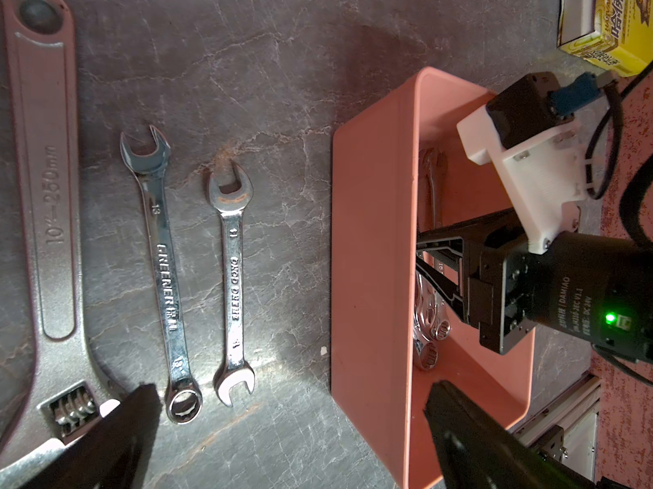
Counting only the direction the gripper points, the glossy salmon-pink plastic storage box at (x=378, y=387) is ahead of the jaw tips by 55 millimeters.
Looking through the wrist camera, the vertical separation between the gripper's forward line and the large adjustable wrench at (x=73, y=396) is 45 millimeters down.
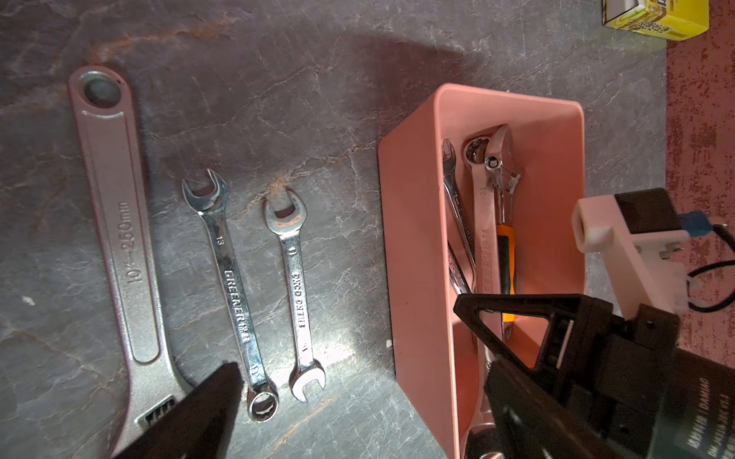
Counting only the direction the gripper points, the smaller double open-end wrench at (x=208, y=204) is ahead of the jaw tips by 94 millimeters.
Looking through the wrist camera, the vertical separation between the gripper's forward line and the larger wrench at (x=100, y=96) is 84 millimeters up.
